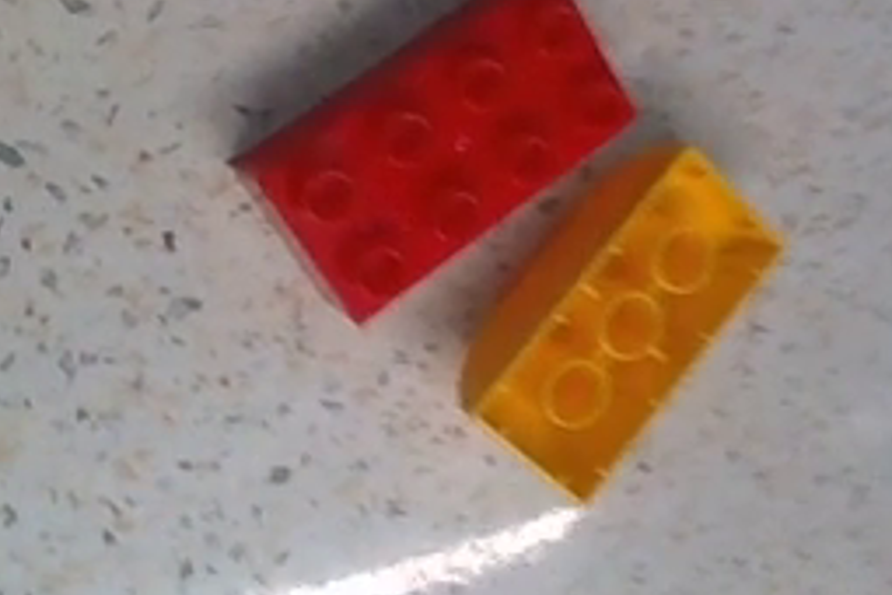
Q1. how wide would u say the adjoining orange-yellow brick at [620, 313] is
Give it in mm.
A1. about 36 mm

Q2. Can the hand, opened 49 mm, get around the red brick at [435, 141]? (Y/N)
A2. Y

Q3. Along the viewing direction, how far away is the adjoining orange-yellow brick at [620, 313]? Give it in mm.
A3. about 255 mm

